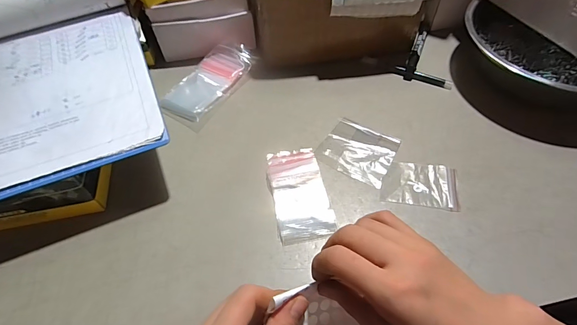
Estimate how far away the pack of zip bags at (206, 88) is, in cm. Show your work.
Edges: (173, 119), (245, 47)
True size ≈ 15.2 cm
Size in pixels = √((245 - 173)² + (119 - 47)²) = 102 px
Focal length ≈ 330 px
Distance = focal length × true size / size in pixels = 330 × 15.2 / 102 = 49.2 cm
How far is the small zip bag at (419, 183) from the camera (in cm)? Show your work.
Edges: (381, 182), (457, 193)
True size ≈ 9.0 cm
Size in pixels = √((457 - 381)² + (193 - 182)²) = 77 px
Distance = focal length × true size / size in pixels = 330 × 9.0 / 77 = 38.6 cm
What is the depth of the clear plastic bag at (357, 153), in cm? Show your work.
Edges: (325, 137), (390, 165)
True size ≈ 9.1 cm
Size in pixels = √((390 - 325)² + (165 - 137)²) = 71 px
Distance = focal length × true size / size in pixels = 330 × 9.1 / 71 = 42.3 cm
